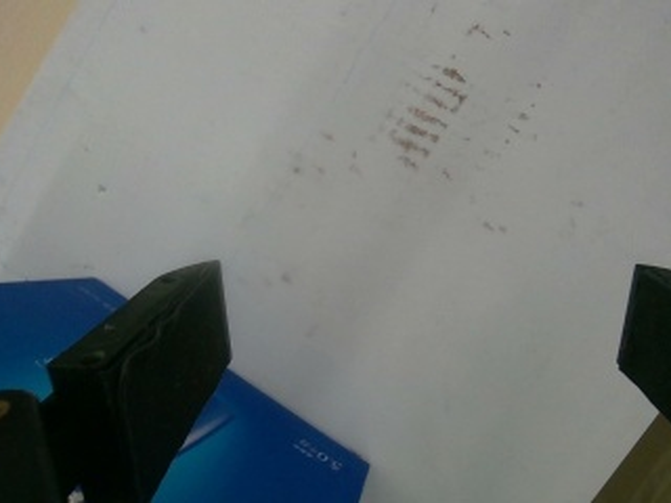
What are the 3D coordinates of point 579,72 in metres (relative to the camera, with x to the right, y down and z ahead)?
(0.161, -0.119, 0.286)

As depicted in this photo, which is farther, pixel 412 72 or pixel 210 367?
pixel 412 72

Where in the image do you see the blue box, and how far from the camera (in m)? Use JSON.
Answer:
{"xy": [258, 457], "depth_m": 0.259}

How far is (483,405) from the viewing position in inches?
11.93

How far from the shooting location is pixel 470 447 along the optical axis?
305 mm

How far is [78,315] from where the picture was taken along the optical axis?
29.6cm

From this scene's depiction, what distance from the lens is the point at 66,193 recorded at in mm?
360

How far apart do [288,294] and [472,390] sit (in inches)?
5.68

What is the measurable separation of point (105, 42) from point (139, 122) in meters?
0.065

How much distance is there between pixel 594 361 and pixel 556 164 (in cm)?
13.4

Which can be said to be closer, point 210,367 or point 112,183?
point 210,367

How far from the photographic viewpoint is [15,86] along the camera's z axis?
36.7 cm

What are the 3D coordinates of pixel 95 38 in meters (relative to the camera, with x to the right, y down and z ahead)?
(-0.177, -0.158, 0.353)

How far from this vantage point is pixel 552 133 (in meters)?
0.290

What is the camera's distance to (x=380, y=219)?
31.3cm

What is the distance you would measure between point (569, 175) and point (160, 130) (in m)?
0.289

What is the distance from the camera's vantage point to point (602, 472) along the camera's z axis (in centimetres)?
29.0

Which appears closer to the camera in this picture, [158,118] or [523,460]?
[523,460]
